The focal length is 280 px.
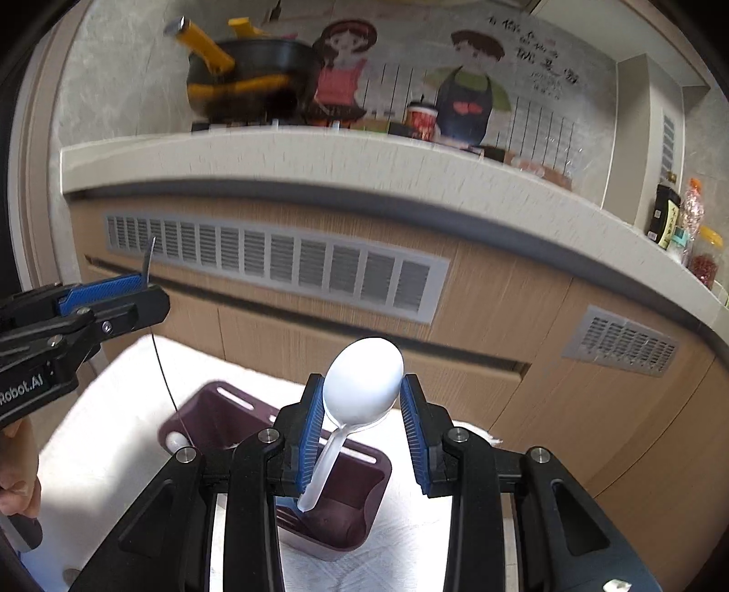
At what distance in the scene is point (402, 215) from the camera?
265 millimetres

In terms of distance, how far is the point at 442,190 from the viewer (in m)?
0.22

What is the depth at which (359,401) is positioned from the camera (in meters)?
0.12

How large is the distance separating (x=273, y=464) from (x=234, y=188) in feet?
1.00

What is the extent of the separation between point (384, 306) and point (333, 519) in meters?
0.24

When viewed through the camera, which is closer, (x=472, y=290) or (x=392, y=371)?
(x=392, y=371)

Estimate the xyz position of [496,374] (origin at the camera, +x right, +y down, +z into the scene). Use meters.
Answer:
(0.176, 0.085, 0.333)

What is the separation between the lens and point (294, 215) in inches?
11.17

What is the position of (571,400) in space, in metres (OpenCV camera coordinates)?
(0.322, 0.142, 0.329)

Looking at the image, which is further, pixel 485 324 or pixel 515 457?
pixel 485 324

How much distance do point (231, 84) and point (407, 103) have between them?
0.50 meters

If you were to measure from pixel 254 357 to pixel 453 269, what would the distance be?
0.30 meters

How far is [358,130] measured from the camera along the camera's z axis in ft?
2.30

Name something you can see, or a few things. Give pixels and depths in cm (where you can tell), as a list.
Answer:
- white plastic spoon [364,381]: 12.0 cm
- white cloth [113,455]

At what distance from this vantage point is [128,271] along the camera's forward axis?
38.0 cm

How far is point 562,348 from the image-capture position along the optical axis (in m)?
0.29

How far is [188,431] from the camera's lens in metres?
0.20

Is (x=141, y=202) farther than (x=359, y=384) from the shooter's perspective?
Yes
